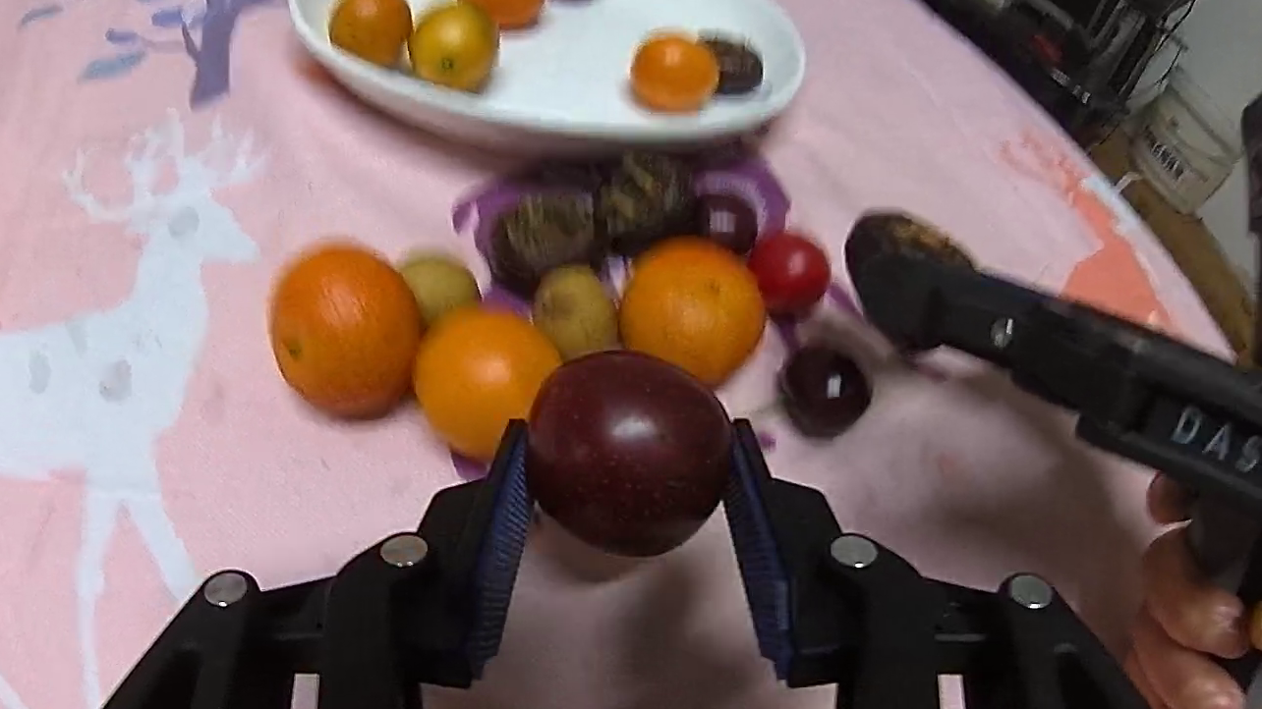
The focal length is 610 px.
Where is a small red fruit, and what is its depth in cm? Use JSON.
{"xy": [790, 272], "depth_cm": 19.4}
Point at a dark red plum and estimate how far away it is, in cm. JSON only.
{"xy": [631, 454], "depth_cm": 9.6}
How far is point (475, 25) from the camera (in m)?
0.214
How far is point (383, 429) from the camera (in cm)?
15.0
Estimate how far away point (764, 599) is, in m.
0.075
